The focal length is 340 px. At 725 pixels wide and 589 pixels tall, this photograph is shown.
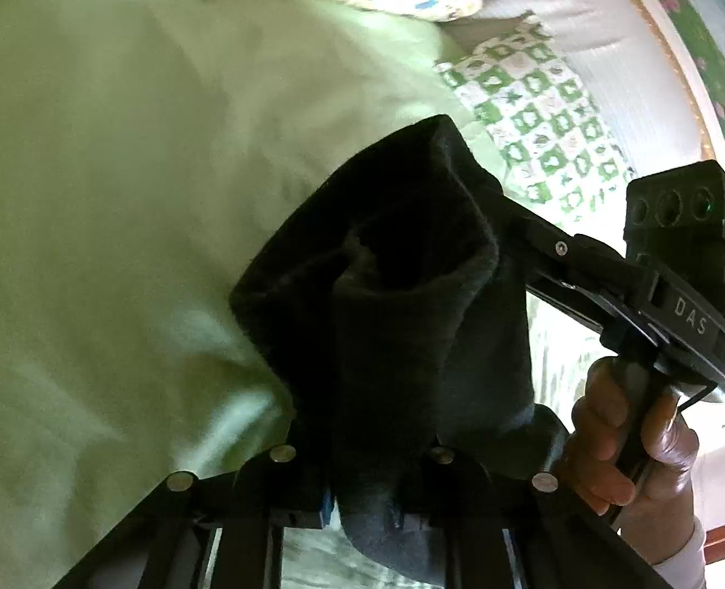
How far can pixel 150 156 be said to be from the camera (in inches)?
3.94

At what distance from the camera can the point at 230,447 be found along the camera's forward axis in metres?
0.094

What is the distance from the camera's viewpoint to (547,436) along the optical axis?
0.676 feet

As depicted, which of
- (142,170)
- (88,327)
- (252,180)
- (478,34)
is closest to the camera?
(88,327)

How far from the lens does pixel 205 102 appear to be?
12.4cm

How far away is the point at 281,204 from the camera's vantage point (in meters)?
0.141

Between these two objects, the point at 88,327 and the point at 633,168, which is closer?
the point at 88,327

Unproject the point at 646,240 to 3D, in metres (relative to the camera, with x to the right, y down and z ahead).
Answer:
(0.162, -0.031, 0.141)

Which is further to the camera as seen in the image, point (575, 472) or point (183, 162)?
point (575, 472)

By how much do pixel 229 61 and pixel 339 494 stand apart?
0.202 m

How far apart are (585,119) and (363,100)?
0.394 m

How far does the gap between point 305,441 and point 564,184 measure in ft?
1.634

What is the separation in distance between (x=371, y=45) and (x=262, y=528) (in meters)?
0.363

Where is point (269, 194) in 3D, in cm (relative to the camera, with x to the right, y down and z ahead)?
(-4.0, -4.3, 13.7)

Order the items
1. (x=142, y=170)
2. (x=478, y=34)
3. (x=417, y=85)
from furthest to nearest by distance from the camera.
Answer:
(x=478, y=34) → (x=417, y=85) → (x=142, y=170)

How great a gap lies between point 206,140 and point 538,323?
0.355 meters

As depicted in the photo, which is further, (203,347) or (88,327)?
(203,347)

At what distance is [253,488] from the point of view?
0.213 ft

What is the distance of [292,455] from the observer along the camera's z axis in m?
0.078

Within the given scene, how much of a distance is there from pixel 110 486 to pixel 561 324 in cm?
49.9

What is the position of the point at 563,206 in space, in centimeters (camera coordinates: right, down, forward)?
(30.3, -13.4, 43.4)

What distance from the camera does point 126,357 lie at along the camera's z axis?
0.080m

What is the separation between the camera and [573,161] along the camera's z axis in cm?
40.2
